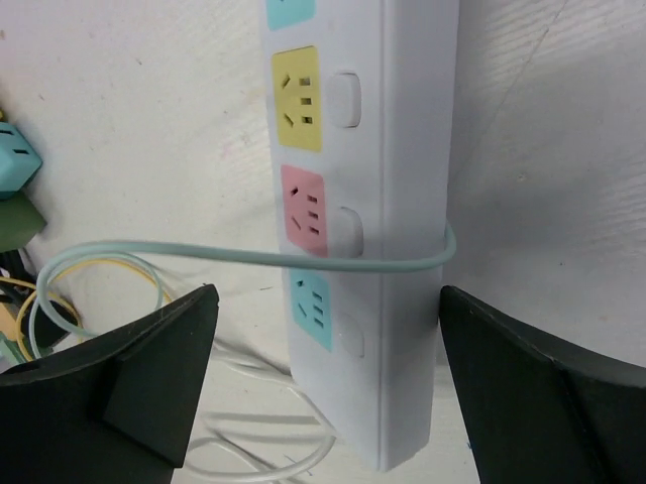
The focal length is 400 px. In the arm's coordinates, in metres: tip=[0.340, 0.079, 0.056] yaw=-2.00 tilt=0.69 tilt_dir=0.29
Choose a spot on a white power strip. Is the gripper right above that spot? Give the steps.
White power strip: at (359, 71)
Going straight down, the gripper lands at: (328, 295)
Error right in the picture: about 0.014 m
Error up in the picture: about 0.077 m
Picture right, in the arm's axes = (cos(yaw), sin(yaw)) = (cos(-2.00), sin(-2.00)) = (-0.416, -0.909)
Picture up, in the arm's axes = (-sin(yaw), cos(yaw)) = (0.909, -0.416)
Move = error right * picture right + error up * picture up = 0.014 * (-0.416, -0.909) + 0.077 * (0.909, -0.416) = (0.064, -0.045) m
Target = tip + move = (0.340, 0.079) + (0.064, -0.045) = (0.404, 0.034) m
Length of the move = sqrt(0.064^2 + (-0.045)^2) = 0.078 m
Lined up (within 0.02 m)? 0.078 >= 0.02, so no
